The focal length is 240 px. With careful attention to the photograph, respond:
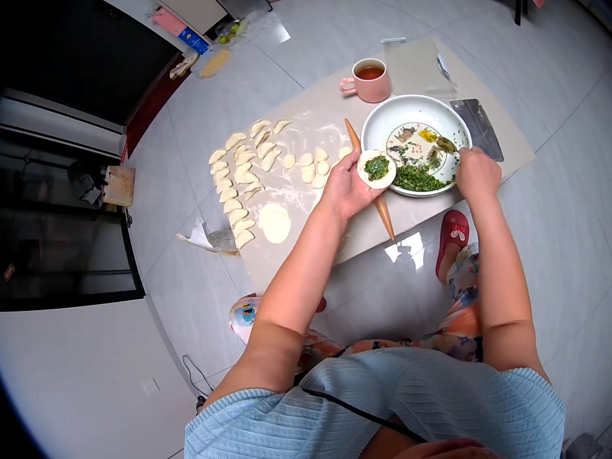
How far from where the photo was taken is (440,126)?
459 mm

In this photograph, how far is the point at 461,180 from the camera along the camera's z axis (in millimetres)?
321

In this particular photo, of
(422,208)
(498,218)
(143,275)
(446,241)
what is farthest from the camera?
(143,275)

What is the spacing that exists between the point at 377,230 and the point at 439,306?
1.660 feet

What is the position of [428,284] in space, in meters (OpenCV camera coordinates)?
(0.439, 0.199, 0.755)

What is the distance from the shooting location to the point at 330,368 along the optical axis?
0.297 metres

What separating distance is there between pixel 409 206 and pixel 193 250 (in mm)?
1079

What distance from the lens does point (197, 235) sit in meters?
0.801

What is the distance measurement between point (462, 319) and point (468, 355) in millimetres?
75

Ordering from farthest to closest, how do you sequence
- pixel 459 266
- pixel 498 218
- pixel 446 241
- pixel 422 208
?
pixel 446 241
pixel 459 266
pixel 422 208
pixel 498 218

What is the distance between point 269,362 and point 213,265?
0.939 meters

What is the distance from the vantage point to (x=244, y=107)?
46.59 inches

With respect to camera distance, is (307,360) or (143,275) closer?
(307,360)

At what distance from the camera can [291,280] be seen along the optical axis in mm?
358

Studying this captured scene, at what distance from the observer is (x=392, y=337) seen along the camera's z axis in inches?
31.44

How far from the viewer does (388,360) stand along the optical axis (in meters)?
0.308

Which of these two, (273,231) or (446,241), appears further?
(446,241)

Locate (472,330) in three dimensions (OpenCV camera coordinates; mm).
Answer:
(304, 189, 331)

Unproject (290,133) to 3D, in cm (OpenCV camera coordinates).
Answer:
(-4.7, -26.3, 61.4)

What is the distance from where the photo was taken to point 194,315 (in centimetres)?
118.4

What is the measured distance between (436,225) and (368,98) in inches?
19.97

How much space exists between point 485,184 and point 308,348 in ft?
1.648

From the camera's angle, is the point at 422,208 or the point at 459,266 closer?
the point at 422,208
